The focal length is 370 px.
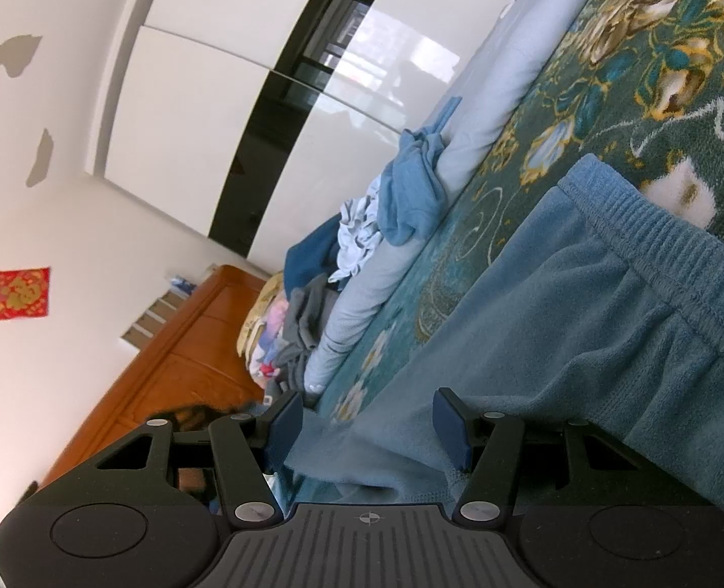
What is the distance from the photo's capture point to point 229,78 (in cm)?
164.9

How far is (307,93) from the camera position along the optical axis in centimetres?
164.5

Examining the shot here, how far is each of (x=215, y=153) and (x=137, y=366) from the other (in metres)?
1.218

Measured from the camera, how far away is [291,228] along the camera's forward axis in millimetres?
2045

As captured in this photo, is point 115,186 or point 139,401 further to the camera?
point 115,186

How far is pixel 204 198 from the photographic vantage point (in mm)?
2047

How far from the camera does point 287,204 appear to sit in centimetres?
197.2

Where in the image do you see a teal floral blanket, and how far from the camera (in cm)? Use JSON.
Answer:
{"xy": [628, 77], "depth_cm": 15.7}

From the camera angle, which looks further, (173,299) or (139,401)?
(173,299)

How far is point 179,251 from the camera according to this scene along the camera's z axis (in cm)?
202.2

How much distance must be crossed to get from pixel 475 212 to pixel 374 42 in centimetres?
153.5

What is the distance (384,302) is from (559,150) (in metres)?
0.377

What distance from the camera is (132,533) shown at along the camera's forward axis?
4.3 centimetres

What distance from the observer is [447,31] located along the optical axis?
4.498 ft

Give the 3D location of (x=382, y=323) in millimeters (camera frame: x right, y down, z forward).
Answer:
(28, 41, 520)

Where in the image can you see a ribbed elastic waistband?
(671, 250)

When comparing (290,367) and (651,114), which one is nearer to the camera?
(651,114)

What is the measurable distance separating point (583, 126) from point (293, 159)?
180.4cm

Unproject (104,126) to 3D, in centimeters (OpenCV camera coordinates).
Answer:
(-166.3, -110.4, 187.6)
